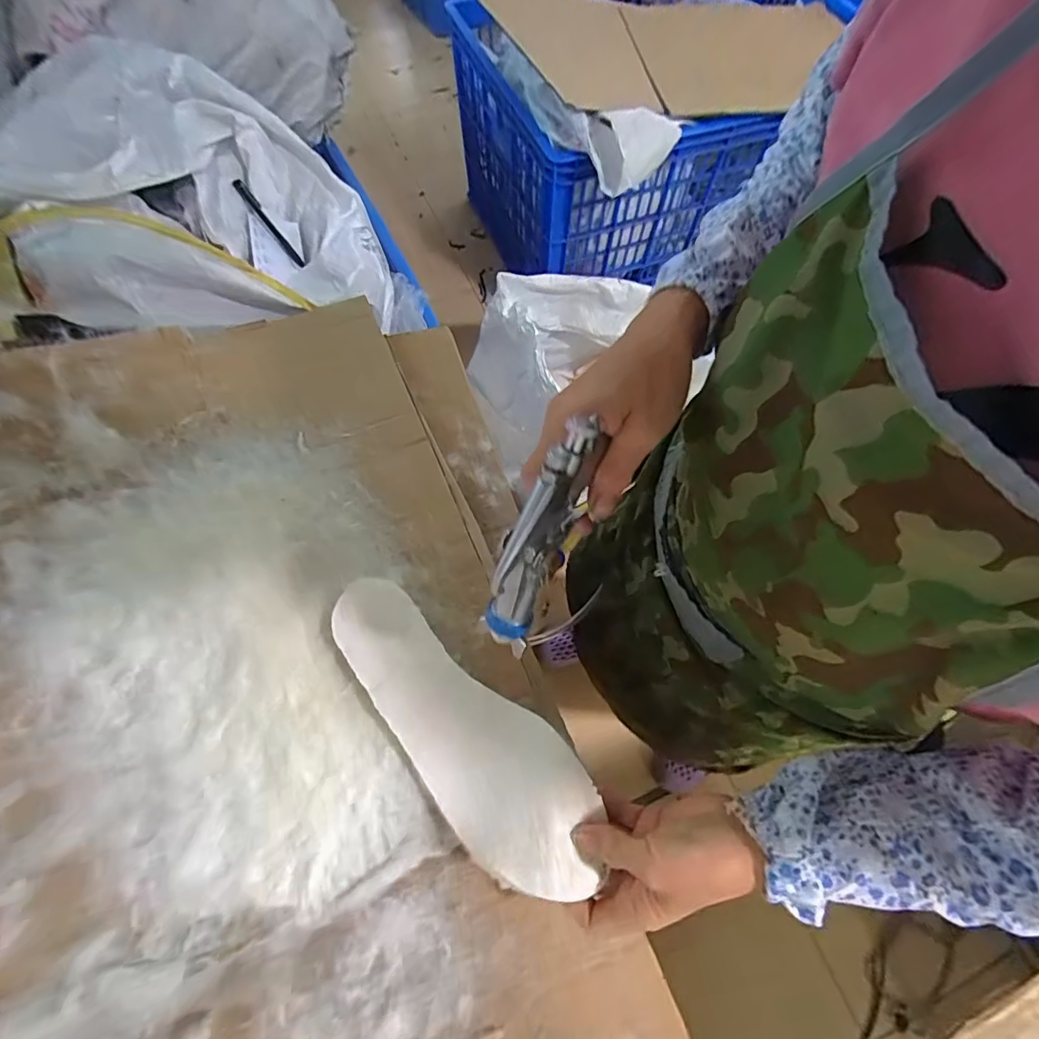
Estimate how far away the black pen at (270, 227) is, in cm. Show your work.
Edges: (234, 180), (302, 268)
True span across the view ≈ 15.3 cm
Span in pixels = √((302 - 234)² + (268 - 180)²) = 111 px
Focal length ≈ 500 px
Depth = focal length × true span / span in pixels = 500 × 15.3 / 111 = 68.9 cm
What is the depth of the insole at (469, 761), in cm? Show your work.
Edges: (372, 579), (587, 901)
True span across the view ≈ 28.8 cm
Span in pixels = √((587 - 372)² + (901 - 579)²) = 387 px
Depth = focal length × true span / span in pixels = 500 × 28.8 / 387 = 37.2 cm
